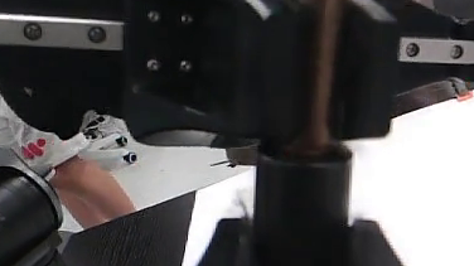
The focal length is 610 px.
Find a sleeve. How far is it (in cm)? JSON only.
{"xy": [299, 233], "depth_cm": 10.1}
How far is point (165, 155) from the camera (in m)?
3.082
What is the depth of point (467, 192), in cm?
52.5
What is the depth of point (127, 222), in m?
0.711
